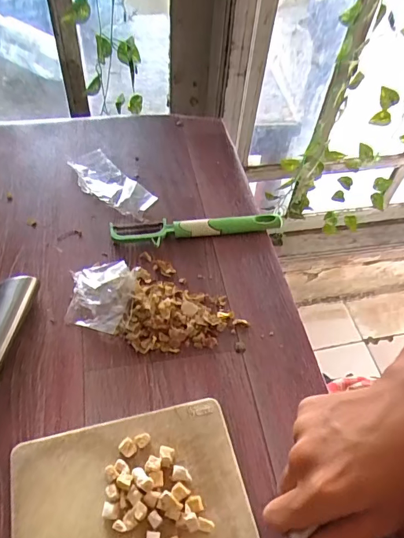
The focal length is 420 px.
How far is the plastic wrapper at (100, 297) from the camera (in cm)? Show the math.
Edges: (110, 262), (110, 334)
True size ~ 6.3 cm
Size in the image = 334 - 262 = 72 px
Depth = focal length * true size / size in the image = 420 * 6.3 / 72 = 36.8 cm
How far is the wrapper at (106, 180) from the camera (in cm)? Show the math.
Edges: (72, 160), (142, 219)
True size ~ 10.0 cm
Size in the image = sqrt((142 - 72)**2 + (219 - 160)**2) = 92 px
Depth = focal length * true size / size in the image = 420 * 10.0 / 92 = 45.7 cm
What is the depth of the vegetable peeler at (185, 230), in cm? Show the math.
Edges: (111, 237), (282, 223)
True size ~ 17.3 cm
Size in the image = sqrt((282 - 111)**2 + (237 - 223)**2) = 172 px
Depth = focal length * true size / size in the image = 420 * 17.3 / 172 = 42.2 cm
